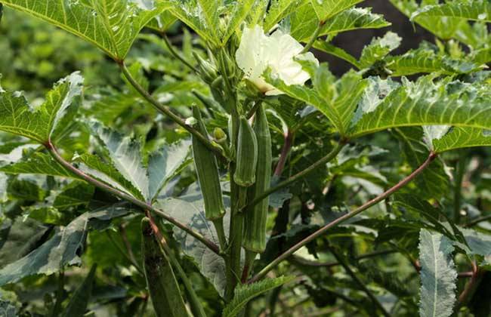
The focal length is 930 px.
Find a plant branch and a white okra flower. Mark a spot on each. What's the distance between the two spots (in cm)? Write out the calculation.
Plant branch: at (345, 217), depth: about 99.2 cm
White okra flower: at (272, 58), depth: about 94.4 cm
Offset across the image: about 18.3 cm
Depth offset = 99.2 - 94.4 = 4.8 cm
Straight-line distance = sqrt(offset across the image^2 + depth offset^2) = sqrt(18.3^2 + 4.8^2) = 18.9 cm
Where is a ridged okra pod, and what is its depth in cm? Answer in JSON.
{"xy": [259, 188], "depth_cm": 98.8}
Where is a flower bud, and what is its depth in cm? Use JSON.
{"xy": [206, 69], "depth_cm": 95.5}
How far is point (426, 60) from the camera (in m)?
1.160
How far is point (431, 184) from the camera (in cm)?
125.5
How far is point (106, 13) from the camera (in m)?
0.936
